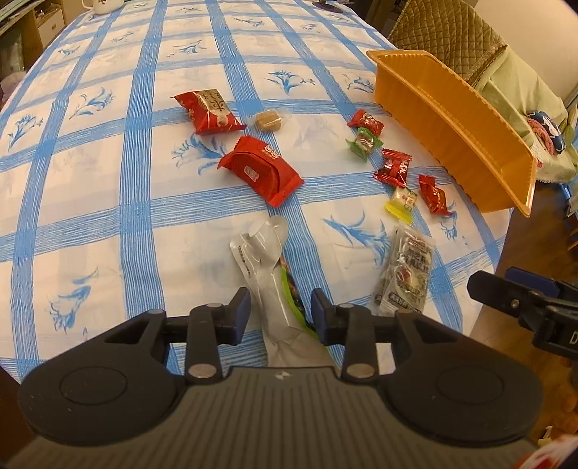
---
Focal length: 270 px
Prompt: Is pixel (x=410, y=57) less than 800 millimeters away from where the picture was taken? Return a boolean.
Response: True

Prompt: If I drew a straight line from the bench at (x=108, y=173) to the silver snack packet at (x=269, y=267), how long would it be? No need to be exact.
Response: Approximately 164 millimeters

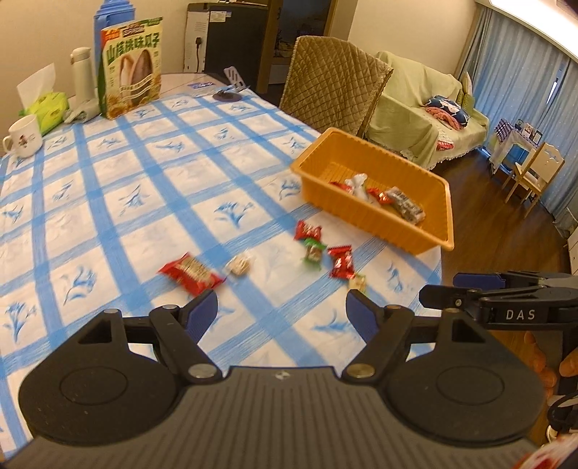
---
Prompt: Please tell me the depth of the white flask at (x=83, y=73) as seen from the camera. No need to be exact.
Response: Approximately 541 millimeters

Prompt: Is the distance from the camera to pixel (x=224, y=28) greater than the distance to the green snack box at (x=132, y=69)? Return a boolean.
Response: True

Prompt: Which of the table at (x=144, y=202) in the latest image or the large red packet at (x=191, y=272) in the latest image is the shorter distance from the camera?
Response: The large red packet

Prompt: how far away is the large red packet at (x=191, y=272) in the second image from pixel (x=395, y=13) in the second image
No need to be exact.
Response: Approximately 2680 millimeters

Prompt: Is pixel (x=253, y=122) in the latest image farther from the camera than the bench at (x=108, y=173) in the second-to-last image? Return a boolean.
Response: True

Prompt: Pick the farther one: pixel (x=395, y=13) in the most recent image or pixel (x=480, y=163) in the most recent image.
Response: Pixel (x=480, y=163) in the most recent image

